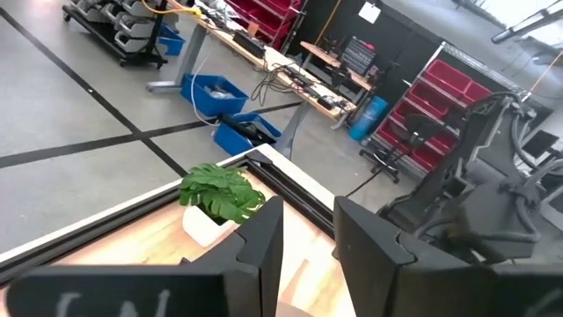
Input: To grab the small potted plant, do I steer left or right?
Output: left
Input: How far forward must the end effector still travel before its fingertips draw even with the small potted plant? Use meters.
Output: 0.269
